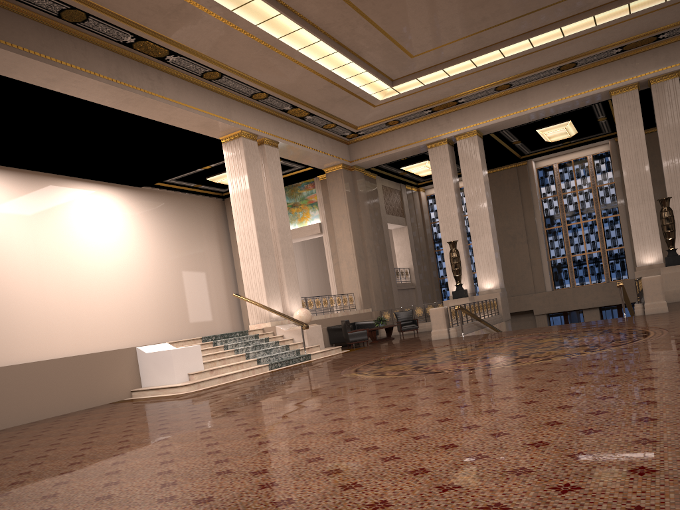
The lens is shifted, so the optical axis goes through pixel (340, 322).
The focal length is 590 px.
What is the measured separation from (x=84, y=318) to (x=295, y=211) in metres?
9.05

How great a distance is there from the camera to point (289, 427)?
17.8ft

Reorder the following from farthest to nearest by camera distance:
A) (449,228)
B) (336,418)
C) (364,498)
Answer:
(449,228) → (336,418) → (364,498)

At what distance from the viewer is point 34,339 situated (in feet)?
52.4

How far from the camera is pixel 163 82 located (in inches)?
525

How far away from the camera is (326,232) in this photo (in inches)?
877

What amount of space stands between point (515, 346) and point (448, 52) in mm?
9289

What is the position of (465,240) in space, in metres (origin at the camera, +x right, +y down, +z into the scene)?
(4.34, -2.81, 20.18)

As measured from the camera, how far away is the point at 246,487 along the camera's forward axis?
3.55 meters

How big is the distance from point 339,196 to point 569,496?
1923 centimetres

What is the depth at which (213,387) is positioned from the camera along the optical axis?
10885mm

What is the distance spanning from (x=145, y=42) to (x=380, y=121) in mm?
9304

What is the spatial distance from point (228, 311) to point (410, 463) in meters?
20.3

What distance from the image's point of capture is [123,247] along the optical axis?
19.0 meters

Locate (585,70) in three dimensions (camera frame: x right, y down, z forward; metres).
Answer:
(7.30, -7.48, 17.40)

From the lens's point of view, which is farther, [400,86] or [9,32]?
[400,86]

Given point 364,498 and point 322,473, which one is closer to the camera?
point 364,498

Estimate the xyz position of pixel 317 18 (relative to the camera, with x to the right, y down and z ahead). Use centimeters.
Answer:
(-48, -661, 1275)

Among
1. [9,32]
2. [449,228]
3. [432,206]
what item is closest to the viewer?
[9,32]

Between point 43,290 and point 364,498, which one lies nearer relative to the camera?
point 364,498

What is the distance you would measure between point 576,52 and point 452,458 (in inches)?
654

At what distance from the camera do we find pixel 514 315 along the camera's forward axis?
26.0 metres

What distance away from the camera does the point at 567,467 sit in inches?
118
